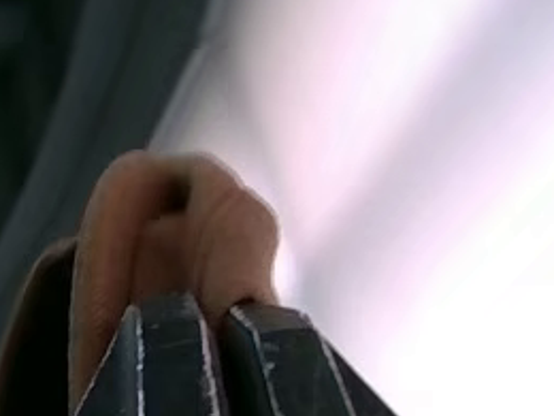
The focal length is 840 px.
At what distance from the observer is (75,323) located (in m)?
0.110

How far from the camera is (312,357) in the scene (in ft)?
0.264

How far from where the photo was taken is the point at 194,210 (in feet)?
0.381

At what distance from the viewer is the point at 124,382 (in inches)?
2.94

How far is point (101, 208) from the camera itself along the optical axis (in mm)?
120

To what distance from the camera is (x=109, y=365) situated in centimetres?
7.9

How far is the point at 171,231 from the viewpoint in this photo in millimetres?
115

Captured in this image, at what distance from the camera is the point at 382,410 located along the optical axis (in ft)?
0.255

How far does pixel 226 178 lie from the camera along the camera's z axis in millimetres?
123
